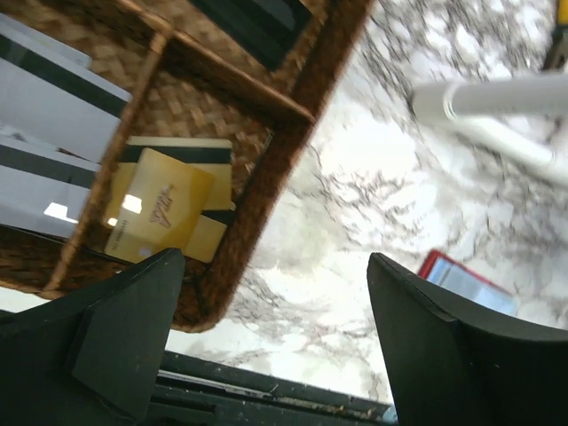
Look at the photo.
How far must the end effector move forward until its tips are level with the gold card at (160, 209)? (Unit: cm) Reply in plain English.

About 8.8 centimeters along the axis.

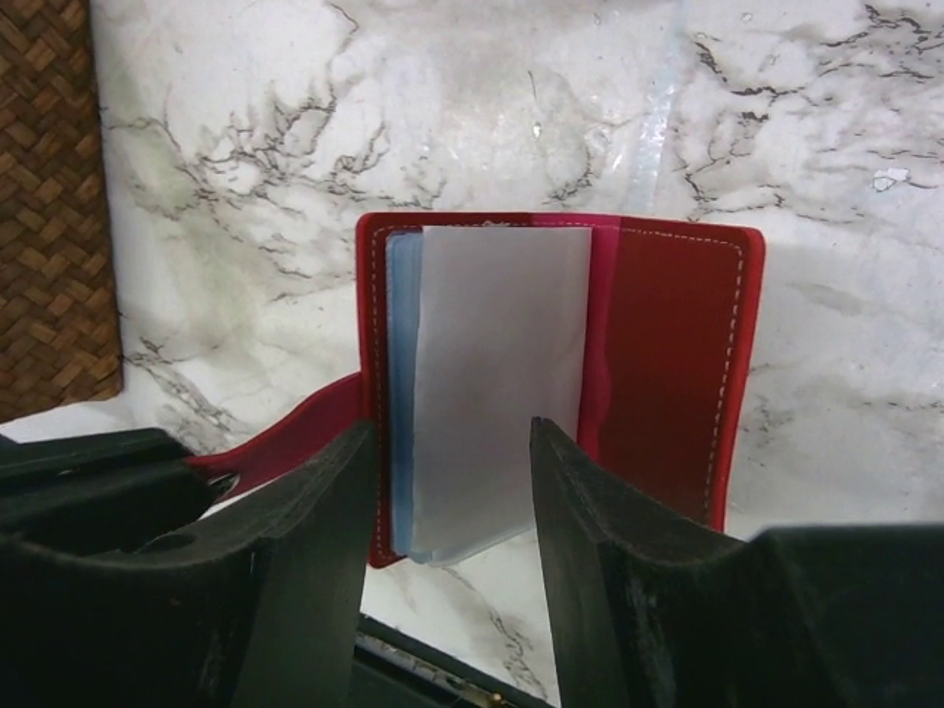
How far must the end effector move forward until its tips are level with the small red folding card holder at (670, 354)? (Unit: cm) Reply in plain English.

About 1.3 centimeters along the axis.

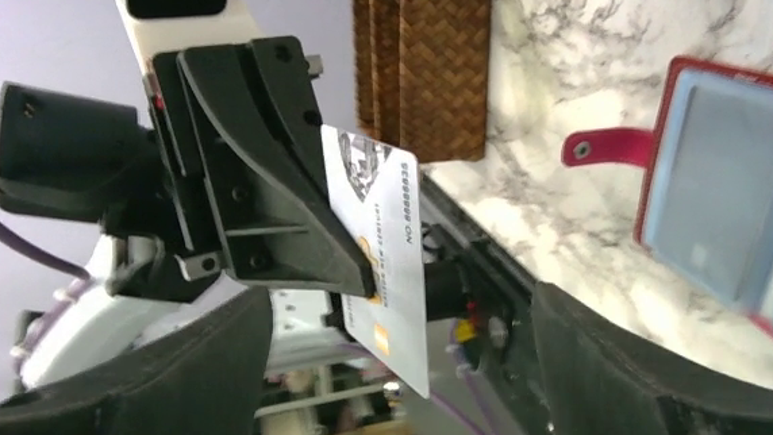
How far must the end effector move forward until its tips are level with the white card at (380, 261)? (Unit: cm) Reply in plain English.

About 2.3 centimeters along the axis.

